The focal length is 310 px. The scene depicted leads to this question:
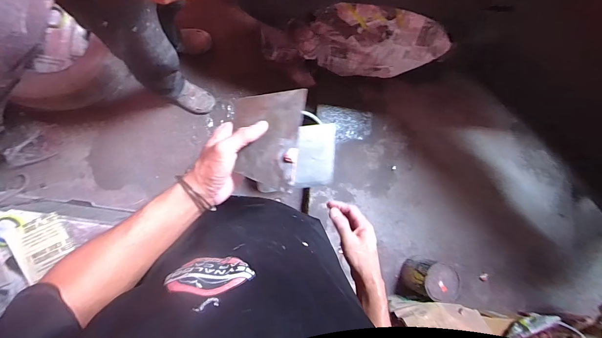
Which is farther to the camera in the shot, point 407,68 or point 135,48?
point 407,68

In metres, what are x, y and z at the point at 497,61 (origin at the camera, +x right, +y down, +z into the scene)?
(0.713, -0.392, 1.141)

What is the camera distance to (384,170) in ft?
4.527

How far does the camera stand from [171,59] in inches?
39.04

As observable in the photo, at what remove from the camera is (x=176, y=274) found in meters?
0.301

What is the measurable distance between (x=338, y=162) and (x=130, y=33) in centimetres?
87.7

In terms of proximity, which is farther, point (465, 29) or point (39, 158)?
point (39, 158)

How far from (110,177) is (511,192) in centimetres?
169.8

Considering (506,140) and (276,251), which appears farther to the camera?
(506,140)

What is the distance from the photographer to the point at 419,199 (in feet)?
4.475

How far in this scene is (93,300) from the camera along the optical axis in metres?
0.341

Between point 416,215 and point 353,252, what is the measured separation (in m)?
0.914

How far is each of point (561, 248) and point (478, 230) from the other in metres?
0.304

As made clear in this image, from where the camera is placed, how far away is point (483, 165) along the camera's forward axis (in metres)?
1.284

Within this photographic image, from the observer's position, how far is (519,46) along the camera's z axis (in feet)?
3.369

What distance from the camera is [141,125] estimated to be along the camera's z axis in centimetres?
138.8

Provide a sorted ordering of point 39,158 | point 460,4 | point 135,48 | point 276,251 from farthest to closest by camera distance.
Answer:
point 39,158, point 460,4, point 135,48, point 276,251

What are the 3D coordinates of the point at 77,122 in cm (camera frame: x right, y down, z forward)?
(-93.9, -19.6, 131.7)

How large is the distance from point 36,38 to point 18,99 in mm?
249

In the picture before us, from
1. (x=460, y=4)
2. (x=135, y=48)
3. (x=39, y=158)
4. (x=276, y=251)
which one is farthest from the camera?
(x=39, y=158)

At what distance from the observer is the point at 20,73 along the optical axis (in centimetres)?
119.2

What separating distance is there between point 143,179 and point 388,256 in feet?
3.580

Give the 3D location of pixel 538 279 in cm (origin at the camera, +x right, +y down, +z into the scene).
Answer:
(96.0, 44.6, 126.9)
